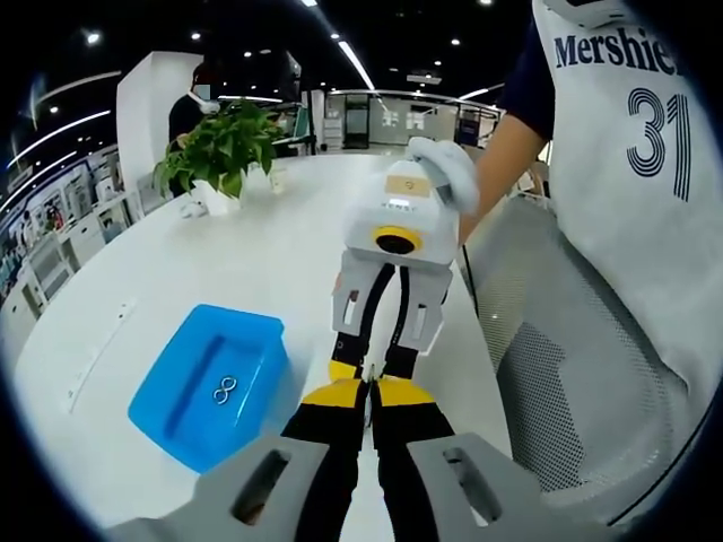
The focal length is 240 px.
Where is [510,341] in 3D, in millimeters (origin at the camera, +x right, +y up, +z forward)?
(193, -93, 262)

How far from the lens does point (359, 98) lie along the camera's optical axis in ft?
16.401

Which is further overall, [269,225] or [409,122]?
[409,122]

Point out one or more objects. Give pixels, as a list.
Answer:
- white jersey [633,226]

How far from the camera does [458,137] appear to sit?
5033mm

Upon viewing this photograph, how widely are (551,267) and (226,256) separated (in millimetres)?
548

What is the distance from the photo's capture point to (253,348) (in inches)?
9.67

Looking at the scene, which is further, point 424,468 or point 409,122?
point 409,122

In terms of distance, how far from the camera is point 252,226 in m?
0.534

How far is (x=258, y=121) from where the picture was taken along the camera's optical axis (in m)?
0.512

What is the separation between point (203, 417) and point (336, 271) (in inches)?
11.31

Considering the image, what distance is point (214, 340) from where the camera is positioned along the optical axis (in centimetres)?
24.4

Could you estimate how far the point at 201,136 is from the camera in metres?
0.442

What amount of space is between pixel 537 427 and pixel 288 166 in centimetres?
148.9

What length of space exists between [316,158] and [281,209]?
1.051 meters

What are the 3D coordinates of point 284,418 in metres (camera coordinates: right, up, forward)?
(-0.075, -0.138, 0.183)

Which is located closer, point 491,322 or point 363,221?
point 363,221

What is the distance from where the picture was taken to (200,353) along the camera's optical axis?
22.1cm
